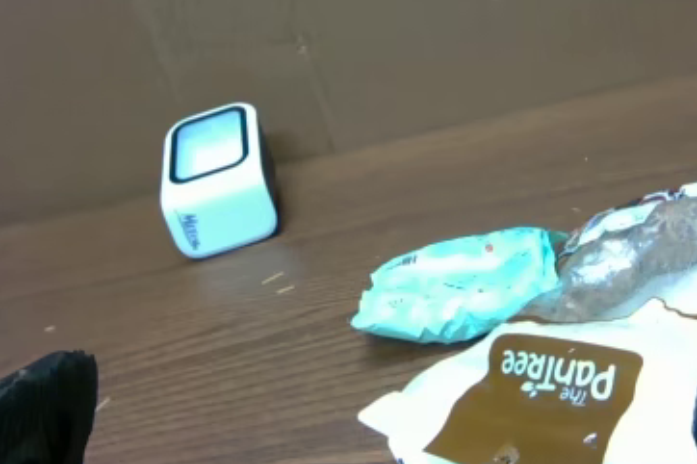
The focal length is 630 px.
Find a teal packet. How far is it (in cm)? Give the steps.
Pixel: (459, 285)
Endpoints: (359, 312), (556, 268)
Size in pixels = √((556 - 359)² + (312 - 268)²) = 202 px
Real size ≈ 11.8 cm
Distance from the camera = focal length × real size / size in pixels = 630 × 11.8 / 202 = 36.8 cm
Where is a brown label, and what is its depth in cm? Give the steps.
Pixel: (532, 422)
Endpoints: (480, 381), (609, 436)
Size in pixels = √((609 - 480)² + (436 - 381)²) = 140 px
Real size ≈ 5.5 cm
Distance from the camera = focal length × real size / size in pixels = 630 × 5.5 / 140 = 24.8 cm
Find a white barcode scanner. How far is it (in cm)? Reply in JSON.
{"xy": [218, 174], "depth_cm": 52.7}
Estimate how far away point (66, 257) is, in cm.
61.6
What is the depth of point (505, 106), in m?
0.623
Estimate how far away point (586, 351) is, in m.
0.251
